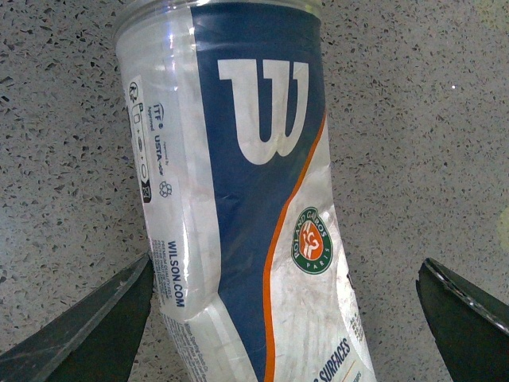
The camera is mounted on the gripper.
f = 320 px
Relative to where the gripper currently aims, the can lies 2 cm left and 6 cm up.
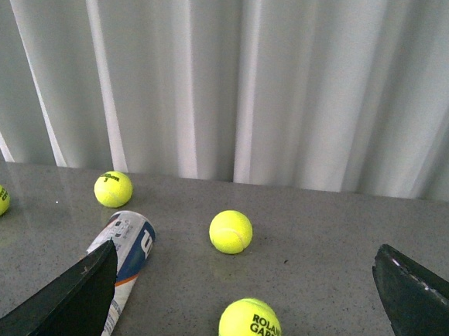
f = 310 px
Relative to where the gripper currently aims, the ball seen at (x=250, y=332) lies 3 cm right and 21 cm down.
